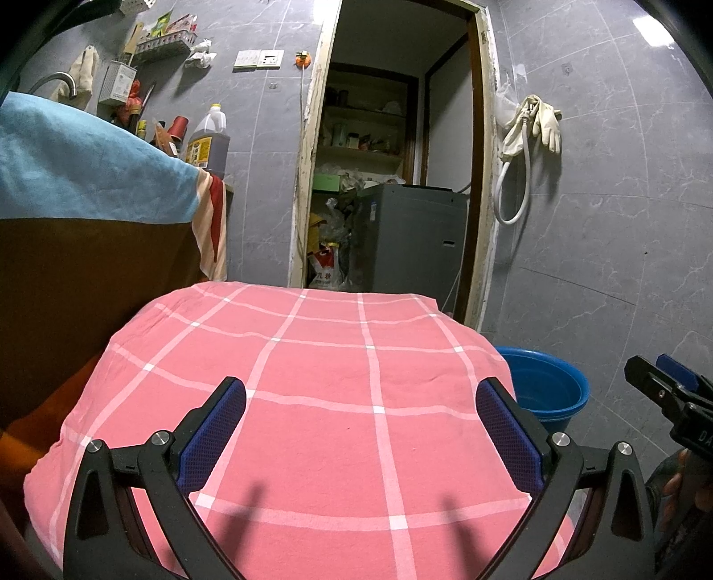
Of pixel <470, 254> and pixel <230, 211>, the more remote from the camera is pixel <470, 254>.
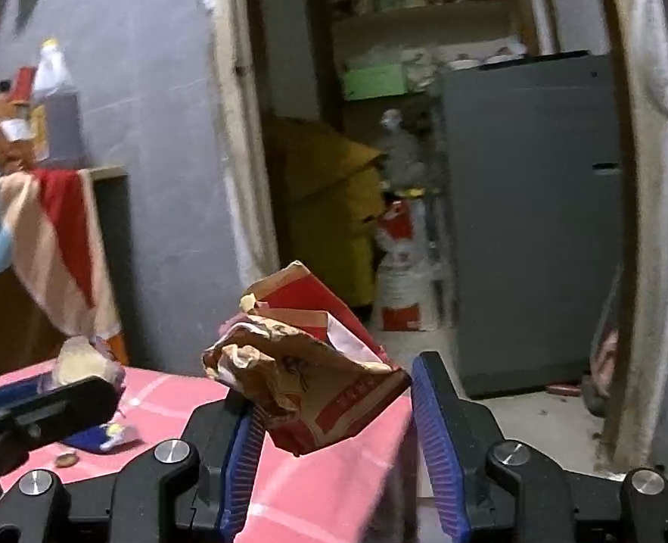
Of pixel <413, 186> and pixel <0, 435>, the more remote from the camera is pixel <413, 186>.
